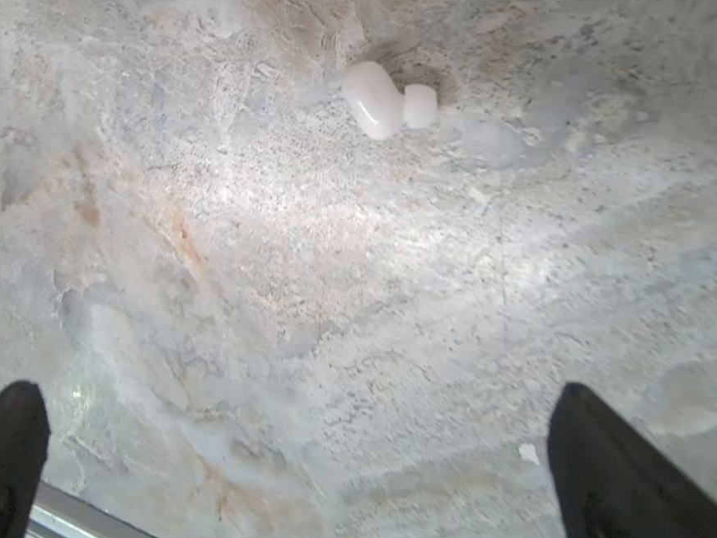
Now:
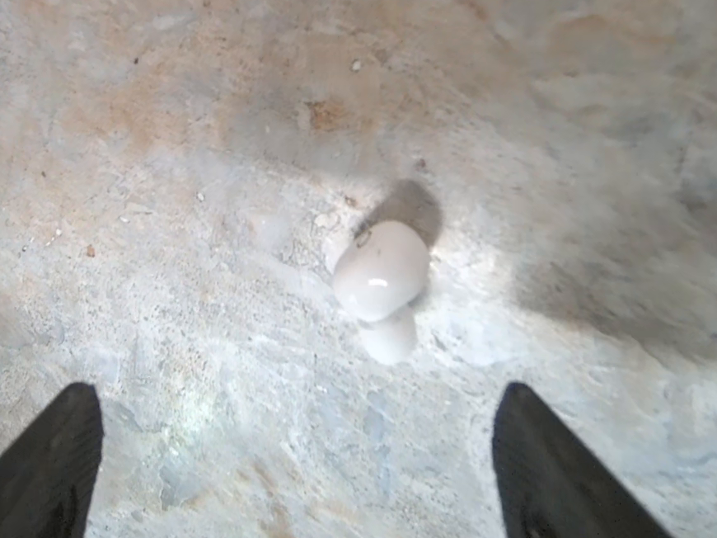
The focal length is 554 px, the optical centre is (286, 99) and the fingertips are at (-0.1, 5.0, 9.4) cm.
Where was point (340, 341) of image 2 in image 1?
[140, 32]
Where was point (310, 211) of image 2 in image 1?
out of view
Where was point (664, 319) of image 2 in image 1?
out of view
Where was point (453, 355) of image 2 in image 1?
[208, 32]
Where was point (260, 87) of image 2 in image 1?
out of view
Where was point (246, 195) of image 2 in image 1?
out of view
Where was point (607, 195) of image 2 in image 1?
out of view
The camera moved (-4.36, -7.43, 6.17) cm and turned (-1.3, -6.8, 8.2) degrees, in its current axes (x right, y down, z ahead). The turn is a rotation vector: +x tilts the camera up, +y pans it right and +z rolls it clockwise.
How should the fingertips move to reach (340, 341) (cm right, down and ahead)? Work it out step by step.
Match in image 1: (140, 32)
Lens distortion: small
Without the rotation = (140, 32) rotated by (1.3, 6.8, -8.2) degrees = (199, 37)
Shift in y = 37 - 341 = -304 px
Pixels from centre = 37 - 99 = -62 px
Depth = (focal length * move down - pixels from centre * move ahead) / shift = (554 * (-7.43) - (-62) * 6.17) / (-304) = (-4116.22 - (-382.54)) / (-304) = -3733.68 / (-304) = 12.3 cm
Right of the camera: about 1.2 cm
Down from the camera: about 5.0 cm
Offset = (right, down, depth) - fingertips = (1.2, 5.0, 12.3) - (-0.1, 5.0, 9.4) = (1.3, 0.0, 2.9) cm
Between the fingers? no
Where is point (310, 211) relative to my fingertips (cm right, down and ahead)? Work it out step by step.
Match in image 1: out of view, so can't triangulate
Depth: about 12.6 cm
Right of the camera: about 0.5 cm
Down from the camera: about 2.4 cm
Offset = (right, down, depth) - fingertips = (0.5, 2.4, 12.6) - (-0.1, 5.0, 9.4) = (0.6, -2.6, 3.2) cm
Between the fingers? no
